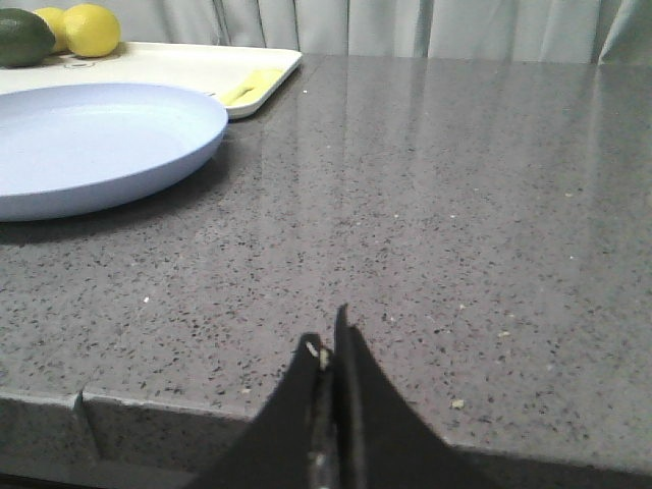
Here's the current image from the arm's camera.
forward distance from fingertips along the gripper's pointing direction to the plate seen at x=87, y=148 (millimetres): 292
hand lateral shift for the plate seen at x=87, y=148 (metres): left 0.189
